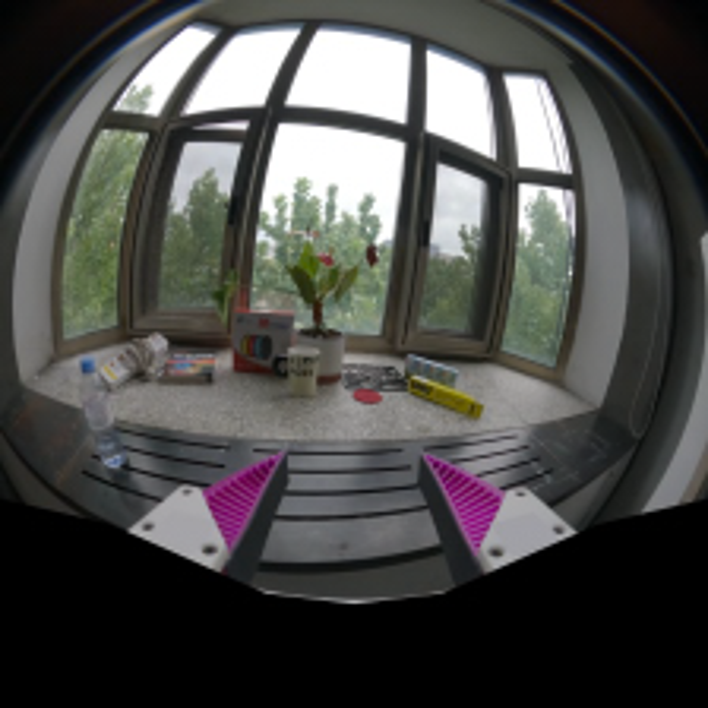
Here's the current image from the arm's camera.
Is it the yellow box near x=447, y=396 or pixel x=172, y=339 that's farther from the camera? Pixel x=172, y=339 lies farther out.
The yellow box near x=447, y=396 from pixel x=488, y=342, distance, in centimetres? Roughly 72.7 centimetres in a straight line.
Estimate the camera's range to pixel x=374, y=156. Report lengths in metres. Roughly 1.079 metres from the viewpoint.
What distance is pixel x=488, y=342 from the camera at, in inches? I'd estimate 54.1 inches.
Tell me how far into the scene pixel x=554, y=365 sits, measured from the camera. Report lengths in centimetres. Estimated at 118.9 centimetres.
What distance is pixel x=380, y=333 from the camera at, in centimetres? 135.1 centimetres, roughly.
